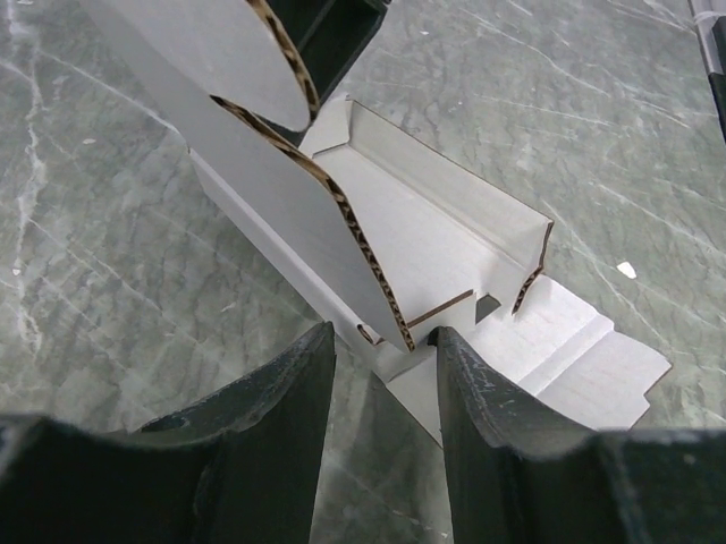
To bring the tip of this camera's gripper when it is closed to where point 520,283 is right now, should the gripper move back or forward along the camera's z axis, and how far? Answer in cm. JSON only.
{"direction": "forward", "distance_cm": 3.3}

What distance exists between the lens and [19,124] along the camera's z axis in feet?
0.843

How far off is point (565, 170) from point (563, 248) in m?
0.059

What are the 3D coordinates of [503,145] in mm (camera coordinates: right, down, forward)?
(81, -73, 278)

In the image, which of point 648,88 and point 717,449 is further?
point 648,88

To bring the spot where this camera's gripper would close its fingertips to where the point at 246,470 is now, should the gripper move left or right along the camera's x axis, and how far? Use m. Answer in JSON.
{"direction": "left", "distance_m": 0.023}

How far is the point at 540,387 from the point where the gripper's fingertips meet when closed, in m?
0.058

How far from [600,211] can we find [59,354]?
256 mm

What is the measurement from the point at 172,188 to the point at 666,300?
24.2 centimetres

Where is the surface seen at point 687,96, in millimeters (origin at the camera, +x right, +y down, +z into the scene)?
(230, -124, 326)

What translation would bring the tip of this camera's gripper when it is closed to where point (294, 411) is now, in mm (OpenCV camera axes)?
(-20, 8, -55)

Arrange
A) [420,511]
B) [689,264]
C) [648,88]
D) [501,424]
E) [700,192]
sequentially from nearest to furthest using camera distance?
1. [501,424]
2. [420,511]
3. [689,264]
4. [700,192]
5. [648,88]

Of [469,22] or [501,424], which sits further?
[469,22]

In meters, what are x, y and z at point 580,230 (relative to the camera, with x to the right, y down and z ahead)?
(0.112, -0.021, 0.244)

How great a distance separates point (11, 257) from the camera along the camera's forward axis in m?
0.212

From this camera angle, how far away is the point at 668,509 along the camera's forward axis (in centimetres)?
2.9

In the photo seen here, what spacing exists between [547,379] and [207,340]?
12.8cm

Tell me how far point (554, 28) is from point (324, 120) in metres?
0.234

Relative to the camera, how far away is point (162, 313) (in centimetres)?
20.1

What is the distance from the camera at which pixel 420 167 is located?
21.5 centimetres

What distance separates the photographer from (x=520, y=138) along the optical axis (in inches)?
11.14

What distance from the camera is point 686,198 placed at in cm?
26.5

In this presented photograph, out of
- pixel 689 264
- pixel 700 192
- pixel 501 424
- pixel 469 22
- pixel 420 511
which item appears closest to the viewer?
pixel 501 424

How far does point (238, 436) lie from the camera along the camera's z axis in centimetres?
6.8

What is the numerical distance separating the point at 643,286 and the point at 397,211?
0.413 ft

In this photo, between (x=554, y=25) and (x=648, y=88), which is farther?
(x=554, y=25)

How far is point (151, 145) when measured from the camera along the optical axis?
255 mm
